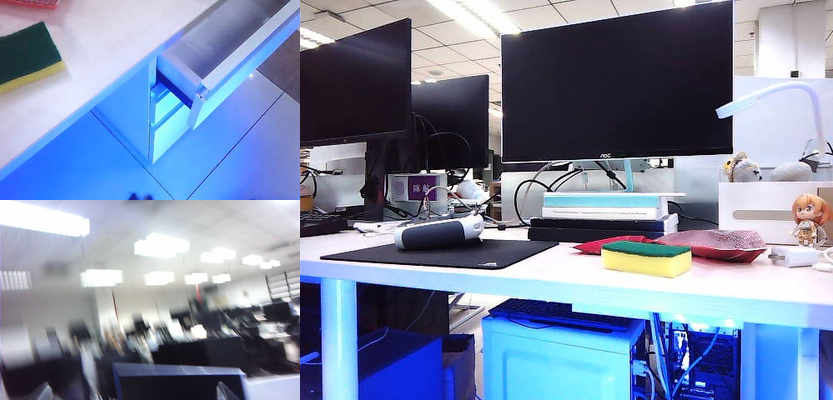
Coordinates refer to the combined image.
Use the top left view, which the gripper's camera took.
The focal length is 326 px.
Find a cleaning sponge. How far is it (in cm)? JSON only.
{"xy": [14, 57], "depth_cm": 41.3}
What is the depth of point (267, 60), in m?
1.47
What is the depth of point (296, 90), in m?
1.41
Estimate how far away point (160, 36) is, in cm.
48.5
